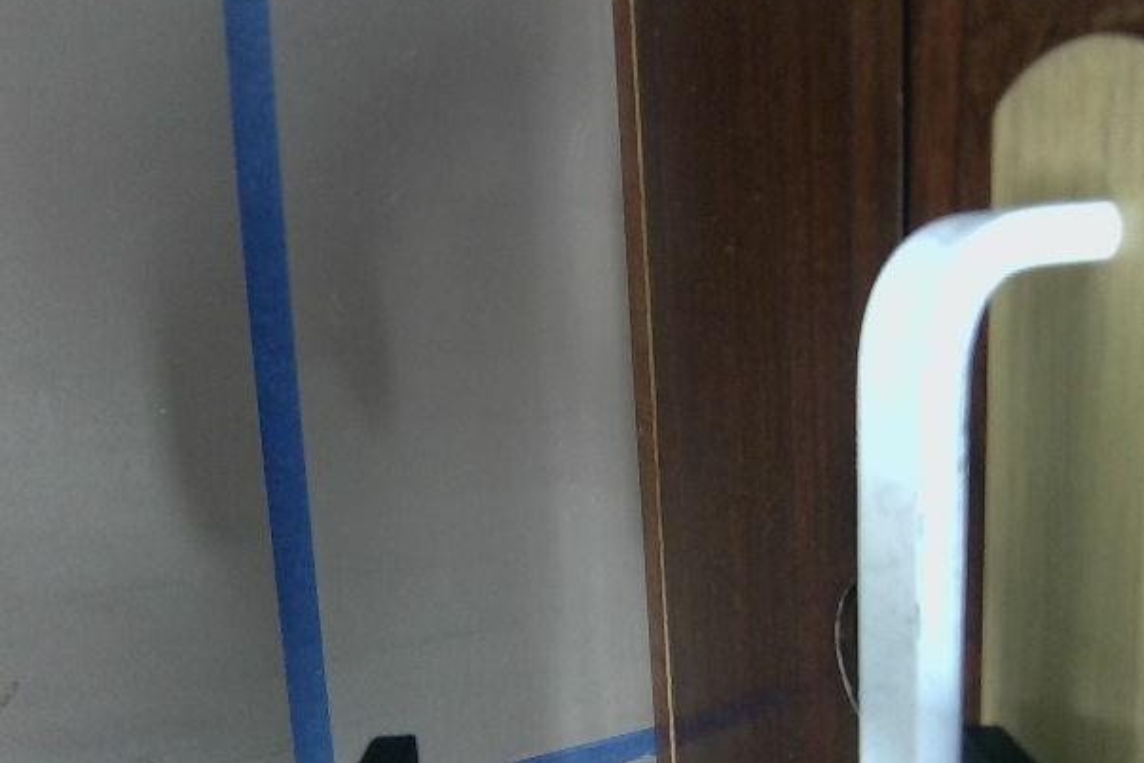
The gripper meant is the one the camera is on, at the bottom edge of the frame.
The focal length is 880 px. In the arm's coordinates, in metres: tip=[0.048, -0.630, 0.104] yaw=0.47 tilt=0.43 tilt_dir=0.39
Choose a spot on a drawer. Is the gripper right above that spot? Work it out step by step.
Drawer: pixel (945, 128)
Spot straight below the gripper: (502, 582)
Gap right in the image ≈ 0.039 m
Gap up in the image ≈ 0.107 m
Image right, in the arm's axes = (cos(yaw), sin(yaw)) = (cos(0.47), sin(0.47)) = (0.892, 0.453)
Image up, in the arm's axes = (-sin(yaw), cos(yaw)) = (-0.453, 0.892)
Move = gap right × image right + gap up × image up = 0.039 × (0.892, 0.453) + 0.107 × (-0.453, 0.892) = (-0.014, 0.113) m
Goal = tip + move = (0.048, -0.630) + (-0.014, 0.113) = (0.034, -0.517) m
Distance to move = √((-0.014)² + 0.113²) = 0.114 m
Lined up (within 0.02 m)? 0.114 ≥ 0.02, so no
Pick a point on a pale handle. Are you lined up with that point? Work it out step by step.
Pale handle: pixel (911, 543)
Spot straight below the gripper: (502, 582)
Gap right in the image ≈ 0.006 m
Gap up in the image ≈ 0.050 m
Image right, in the arm's axes = (cos(yaw), sin(yaw)) = (cos(0.47), sin(0.47)) = (0.892, 0.453)
Image up, in the arm's axes = (-sin(yaw), cos(yaw)) = (-0.453, 0.892)
Move = gap right × image right + gap up × image up = 0.006 × (0.892, 0.453) + 0.050 × (-0.453, 0.892) = (-0.017, 0.047) m
Goal = tip + move = (0.048, -0.630) + (-0.017, 0.047) = (0.031, -0.583) m
Distance to move = √((-0.017)² + 0.047²) = 0.050 m
Lined up (within 0.02 m)? 0.050 ≥ 0.02, so no
